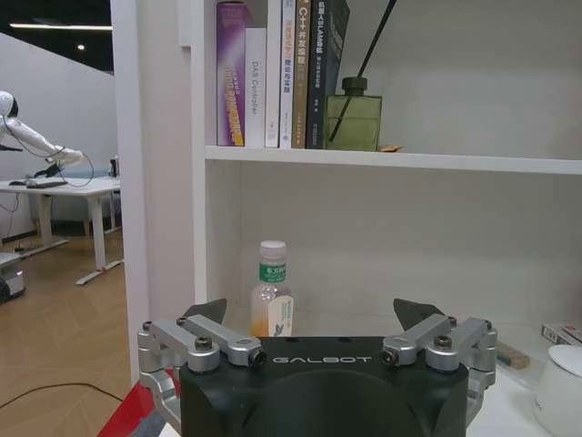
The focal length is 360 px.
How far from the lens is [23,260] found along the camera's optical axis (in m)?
3.32

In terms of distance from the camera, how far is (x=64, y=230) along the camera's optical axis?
4290 millimetres

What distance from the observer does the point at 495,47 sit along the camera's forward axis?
2.158 ft

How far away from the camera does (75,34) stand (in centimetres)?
472.2

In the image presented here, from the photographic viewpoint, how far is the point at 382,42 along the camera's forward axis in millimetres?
669

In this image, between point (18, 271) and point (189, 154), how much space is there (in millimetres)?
2616

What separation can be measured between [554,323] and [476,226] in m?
0.27

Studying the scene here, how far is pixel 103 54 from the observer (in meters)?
5.10

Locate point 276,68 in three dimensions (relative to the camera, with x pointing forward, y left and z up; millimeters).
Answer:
(515, 23, 224)

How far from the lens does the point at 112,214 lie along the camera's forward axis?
4.51 meters

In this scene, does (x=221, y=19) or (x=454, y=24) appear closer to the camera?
(x=221, y=19)

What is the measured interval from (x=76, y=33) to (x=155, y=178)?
533.2 cm

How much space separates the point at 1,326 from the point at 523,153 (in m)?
2.76

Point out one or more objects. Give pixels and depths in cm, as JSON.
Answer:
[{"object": "green diffuser bottle", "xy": [354, 118], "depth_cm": 58.1}, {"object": "small bottle", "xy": [271, 300], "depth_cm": 53.6}]

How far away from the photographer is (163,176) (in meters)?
0.76

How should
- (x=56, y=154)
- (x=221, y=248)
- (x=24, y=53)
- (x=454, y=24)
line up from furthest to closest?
(x=24, y=53) → (x=56, y=154) → (x=454, y=24) → (x=221, y=248)

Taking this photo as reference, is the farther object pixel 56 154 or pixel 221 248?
pixel 56 154

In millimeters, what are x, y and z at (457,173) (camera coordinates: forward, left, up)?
(704, -326, 99)
